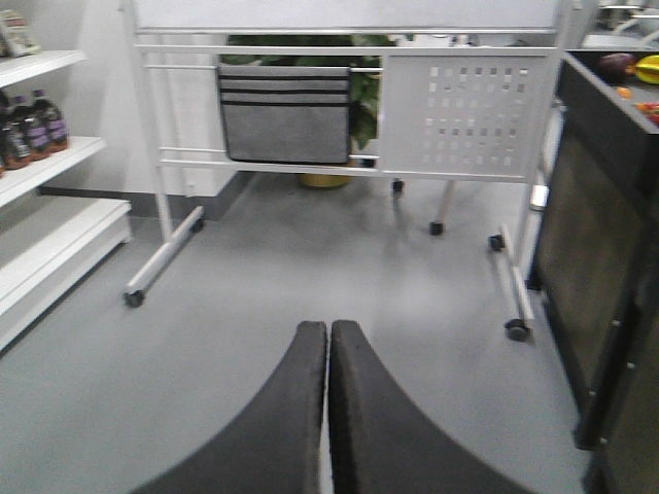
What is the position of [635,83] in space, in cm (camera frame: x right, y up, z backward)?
(80.7, 38.2, -133.6)

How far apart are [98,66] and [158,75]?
9.72 inches

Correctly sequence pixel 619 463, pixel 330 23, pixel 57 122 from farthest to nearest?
pixel 57 122, pixel 330 23, pixel 619 463

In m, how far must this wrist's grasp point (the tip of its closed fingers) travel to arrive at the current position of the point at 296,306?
1.540

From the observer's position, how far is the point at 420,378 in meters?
1.347

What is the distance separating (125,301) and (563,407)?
133.2 centimetres

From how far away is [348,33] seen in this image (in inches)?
54.80

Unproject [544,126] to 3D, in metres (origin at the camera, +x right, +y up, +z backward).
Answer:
(0.601, 0.287, -1.413)

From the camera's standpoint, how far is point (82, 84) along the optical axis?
1.991m

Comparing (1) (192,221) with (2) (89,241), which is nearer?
(2) (89,241)

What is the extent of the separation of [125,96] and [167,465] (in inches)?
55.35

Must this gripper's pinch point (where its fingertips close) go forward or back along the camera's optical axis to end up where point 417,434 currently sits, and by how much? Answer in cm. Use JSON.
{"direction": "back", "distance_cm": 4.8}

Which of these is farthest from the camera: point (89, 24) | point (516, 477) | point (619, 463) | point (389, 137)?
point (89, 24)

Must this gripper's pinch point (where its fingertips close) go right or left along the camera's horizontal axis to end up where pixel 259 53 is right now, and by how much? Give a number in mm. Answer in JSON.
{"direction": "left", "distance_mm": 190}

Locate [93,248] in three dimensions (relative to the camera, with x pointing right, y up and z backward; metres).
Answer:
(-0.829, -0.067, -1.822)

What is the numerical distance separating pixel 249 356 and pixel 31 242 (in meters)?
0.867

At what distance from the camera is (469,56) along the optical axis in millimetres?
1369

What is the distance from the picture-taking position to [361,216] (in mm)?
2188

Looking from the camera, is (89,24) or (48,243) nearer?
(48,243)

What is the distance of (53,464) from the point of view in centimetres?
114.8

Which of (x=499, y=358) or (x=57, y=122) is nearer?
(x=499, y=358)

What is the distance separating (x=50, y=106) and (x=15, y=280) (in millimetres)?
580

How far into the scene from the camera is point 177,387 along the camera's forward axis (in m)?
1.352

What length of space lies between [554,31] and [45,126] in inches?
60.54

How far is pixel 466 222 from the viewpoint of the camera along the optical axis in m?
2.114

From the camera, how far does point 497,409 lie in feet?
4.123

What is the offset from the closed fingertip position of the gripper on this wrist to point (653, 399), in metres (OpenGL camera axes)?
(0.535, -0.249, -0.716)
